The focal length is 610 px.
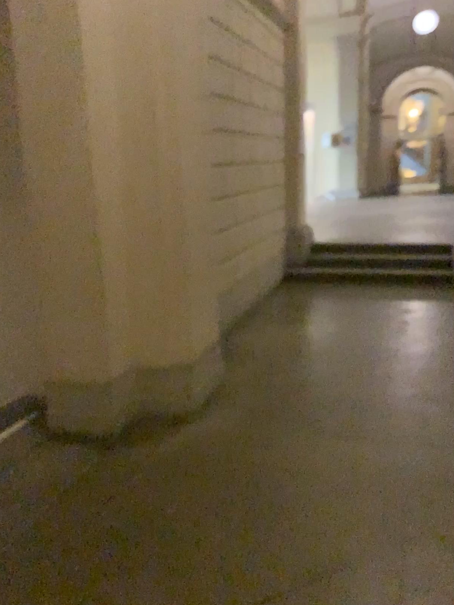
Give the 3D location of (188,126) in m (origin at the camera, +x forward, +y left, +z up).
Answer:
(3.30, 0.21, 0.96)

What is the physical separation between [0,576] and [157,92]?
2.39m

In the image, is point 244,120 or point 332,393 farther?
point 244,120

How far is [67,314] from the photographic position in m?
3.28

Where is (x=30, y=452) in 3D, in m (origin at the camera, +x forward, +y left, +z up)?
(3.26, 1.04, -0.79)

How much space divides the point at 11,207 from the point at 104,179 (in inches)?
30.3

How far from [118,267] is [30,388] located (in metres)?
1.13

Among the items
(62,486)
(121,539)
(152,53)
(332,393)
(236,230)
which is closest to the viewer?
(121,539)

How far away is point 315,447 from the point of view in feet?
10.5

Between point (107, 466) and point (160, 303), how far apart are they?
3.07 ft

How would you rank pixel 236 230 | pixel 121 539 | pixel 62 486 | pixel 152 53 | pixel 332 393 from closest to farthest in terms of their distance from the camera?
pixel 121 539
pixel 62 486
pixel 152 53
pixel 332 393
pixel 236 230

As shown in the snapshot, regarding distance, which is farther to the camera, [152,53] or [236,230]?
[236,230]

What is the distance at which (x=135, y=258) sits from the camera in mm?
3407

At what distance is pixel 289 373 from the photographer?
430 centimetres

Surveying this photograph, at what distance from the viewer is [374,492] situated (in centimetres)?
276

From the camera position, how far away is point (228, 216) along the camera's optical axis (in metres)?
4.18

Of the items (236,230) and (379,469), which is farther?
(236,230)

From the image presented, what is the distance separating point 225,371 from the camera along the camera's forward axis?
4281 mm

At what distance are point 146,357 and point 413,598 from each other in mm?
1908

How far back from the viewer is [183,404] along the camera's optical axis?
3581mm

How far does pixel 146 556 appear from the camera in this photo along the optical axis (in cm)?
236

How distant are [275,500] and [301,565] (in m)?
0.45

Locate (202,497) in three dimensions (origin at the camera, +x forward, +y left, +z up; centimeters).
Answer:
(276, 11, -88)
